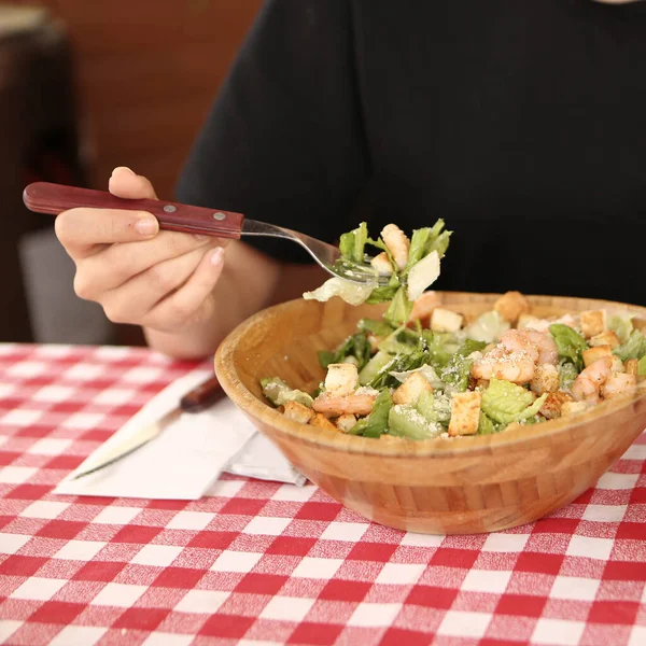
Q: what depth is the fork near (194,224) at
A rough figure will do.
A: Its depth is about 72 cm.
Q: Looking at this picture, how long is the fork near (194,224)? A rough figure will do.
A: Around 20 cm long.
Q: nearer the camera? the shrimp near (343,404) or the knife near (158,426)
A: The nearer one is the shrimp.
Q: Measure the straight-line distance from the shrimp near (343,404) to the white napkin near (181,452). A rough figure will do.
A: Straight line: 12 cm.
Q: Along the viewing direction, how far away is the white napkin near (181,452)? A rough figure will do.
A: It's roughly 74 cm from the lens.
